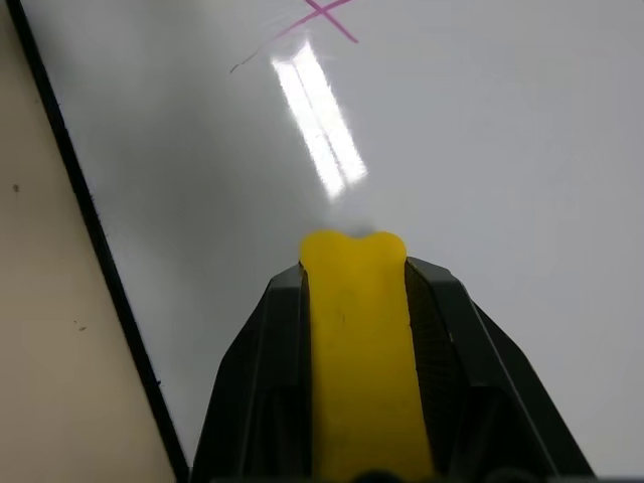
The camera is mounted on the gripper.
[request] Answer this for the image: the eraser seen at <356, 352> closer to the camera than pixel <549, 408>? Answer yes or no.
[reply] No.
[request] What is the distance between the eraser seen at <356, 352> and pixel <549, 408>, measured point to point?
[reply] About 0.037 metres.
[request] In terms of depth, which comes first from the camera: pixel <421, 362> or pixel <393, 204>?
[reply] Pixel <421, 362>.
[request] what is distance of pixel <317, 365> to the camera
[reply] About 0.082 metres.
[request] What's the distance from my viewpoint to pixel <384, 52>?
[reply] About 0.138 metres.
